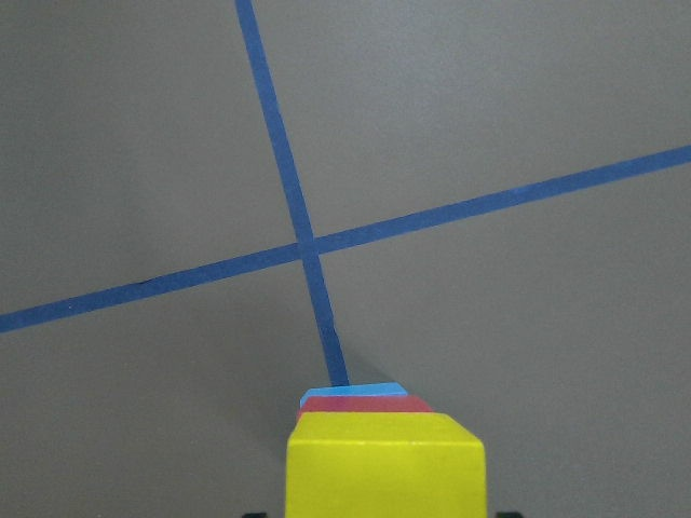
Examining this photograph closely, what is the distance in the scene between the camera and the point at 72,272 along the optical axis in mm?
283

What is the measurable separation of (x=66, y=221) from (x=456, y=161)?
0.23 m

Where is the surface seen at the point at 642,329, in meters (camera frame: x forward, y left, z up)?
(0.276, -0.164, -0.038)

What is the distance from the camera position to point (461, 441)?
0.13 m

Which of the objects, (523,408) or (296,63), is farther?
(296,63)

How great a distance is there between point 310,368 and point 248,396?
3.7 centimetres

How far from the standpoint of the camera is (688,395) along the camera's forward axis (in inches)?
10.65

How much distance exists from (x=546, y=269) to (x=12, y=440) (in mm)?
308

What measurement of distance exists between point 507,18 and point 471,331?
0.19 metres

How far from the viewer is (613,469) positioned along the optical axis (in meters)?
0.27

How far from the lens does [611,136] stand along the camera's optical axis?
0.29m

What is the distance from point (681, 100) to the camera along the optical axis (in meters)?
0.29

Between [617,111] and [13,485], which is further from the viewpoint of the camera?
[617,111]

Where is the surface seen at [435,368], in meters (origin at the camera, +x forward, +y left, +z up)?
(0.274, -0.049, -0.059)

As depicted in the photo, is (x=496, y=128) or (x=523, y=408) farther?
(x=496, y=128)

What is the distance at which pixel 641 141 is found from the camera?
0.953 feet

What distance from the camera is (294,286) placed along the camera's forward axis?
28.1 cm

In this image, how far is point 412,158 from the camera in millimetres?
290

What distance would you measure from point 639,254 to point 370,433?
0.22 meters

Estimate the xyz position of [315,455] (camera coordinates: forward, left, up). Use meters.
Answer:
(0.131, 0.008, -0.051)

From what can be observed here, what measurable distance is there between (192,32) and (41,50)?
0.09 metres
